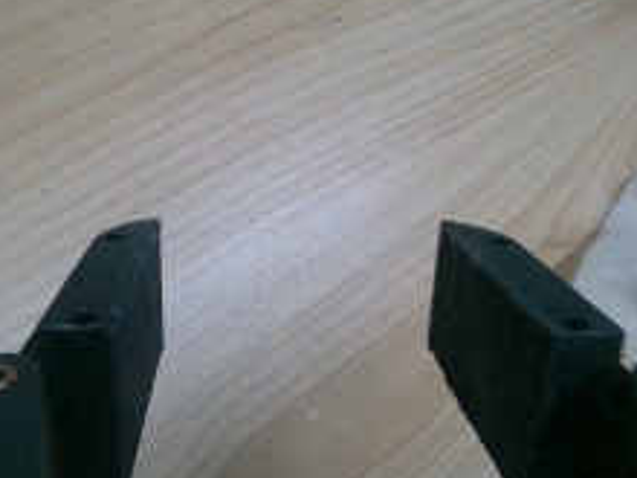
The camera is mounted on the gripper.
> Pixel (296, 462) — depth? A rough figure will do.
14 centimeters
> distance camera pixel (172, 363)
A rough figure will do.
14 centimeters
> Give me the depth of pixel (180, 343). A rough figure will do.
15 centimeters
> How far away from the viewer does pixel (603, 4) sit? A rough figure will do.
27 centimeters
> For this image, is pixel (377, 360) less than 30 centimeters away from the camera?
Yes
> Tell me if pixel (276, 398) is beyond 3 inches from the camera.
Yes
